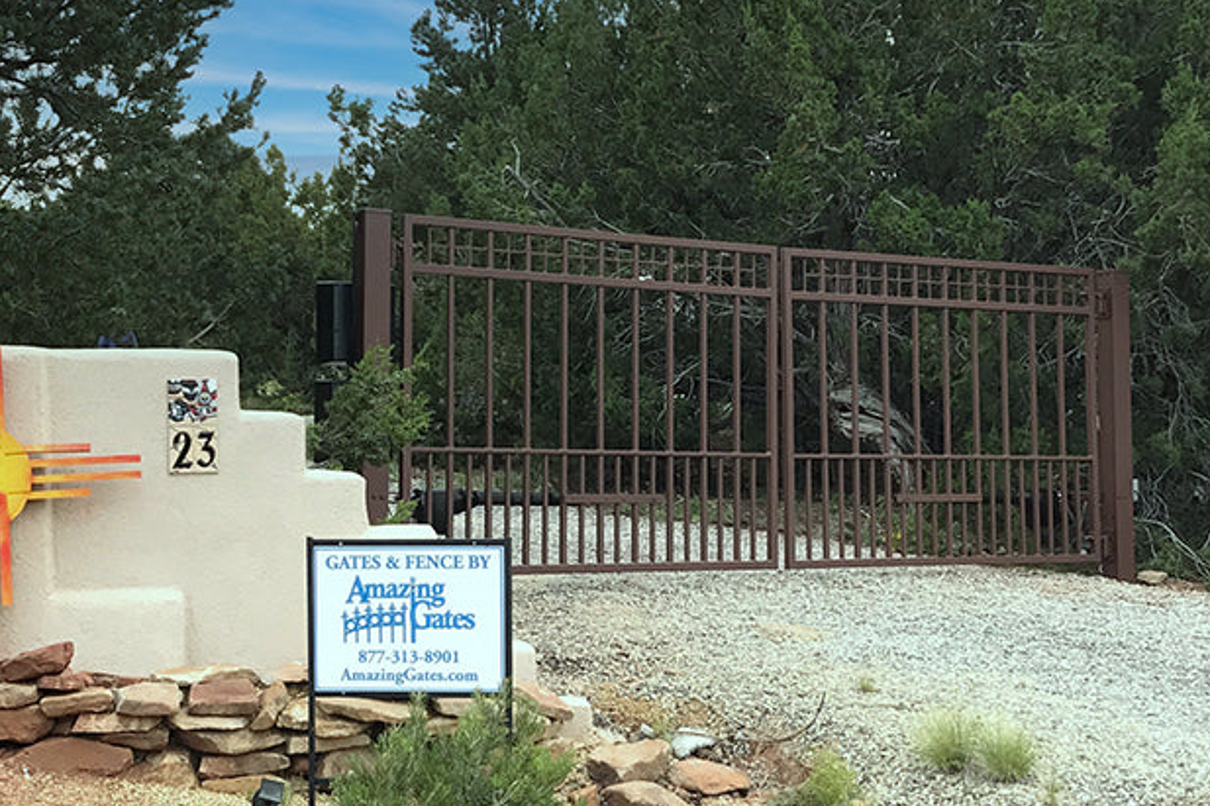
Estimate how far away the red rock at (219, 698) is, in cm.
663.7
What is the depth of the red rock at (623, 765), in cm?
655.9
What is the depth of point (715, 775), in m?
6.586
